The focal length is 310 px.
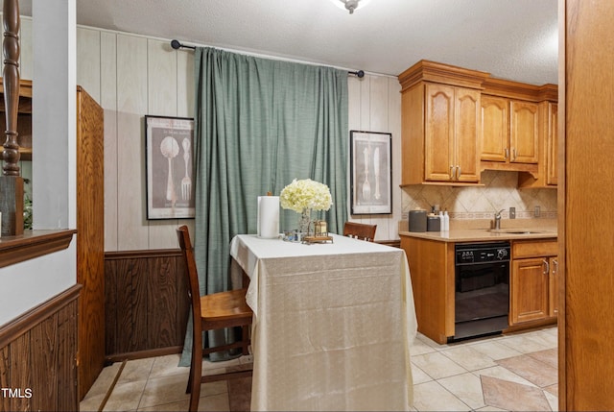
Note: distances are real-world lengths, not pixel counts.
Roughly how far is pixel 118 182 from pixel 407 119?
2.67 meters

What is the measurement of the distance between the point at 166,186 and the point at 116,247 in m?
0.60

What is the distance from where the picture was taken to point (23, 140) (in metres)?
2.09

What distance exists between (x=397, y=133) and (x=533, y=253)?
1.70 m

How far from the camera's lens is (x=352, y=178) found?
304 cm

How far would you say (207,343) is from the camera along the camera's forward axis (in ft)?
8.18

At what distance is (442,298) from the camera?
2.64m

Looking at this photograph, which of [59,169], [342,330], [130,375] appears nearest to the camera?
[59,169]

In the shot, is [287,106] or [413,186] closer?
[287,106]

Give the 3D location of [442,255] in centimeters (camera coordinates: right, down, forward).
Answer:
(114, 42, 264)

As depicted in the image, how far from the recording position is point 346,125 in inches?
115

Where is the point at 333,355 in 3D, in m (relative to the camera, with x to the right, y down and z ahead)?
(0.13, 0.76, 1.61)

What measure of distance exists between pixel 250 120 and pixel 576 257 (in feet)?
7.56

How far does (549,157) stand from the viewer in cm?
346

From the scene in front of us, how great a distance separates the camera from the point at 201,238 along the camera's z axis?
8.20ft

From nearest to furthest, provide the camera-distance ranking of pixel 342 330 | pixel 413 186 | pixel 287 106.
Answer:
pixel 342 330 → pixel 287 106 → pixel 413 186

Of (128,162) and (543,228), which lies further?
(543,228)

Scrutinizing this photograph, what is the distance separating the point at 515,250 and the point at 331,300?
7.15ft

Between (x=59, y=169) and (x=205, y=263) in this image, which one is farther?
(x=205, y=263)

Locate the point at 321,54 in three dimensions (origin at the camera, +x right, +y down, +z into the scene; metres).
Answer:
(0.13, -1.33, 2.75)

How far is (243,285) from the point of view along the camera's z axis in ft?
7.91

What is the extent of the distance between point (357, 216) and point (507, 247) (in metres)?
1.36

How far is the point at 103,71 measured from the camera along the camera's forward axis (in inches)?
94.7
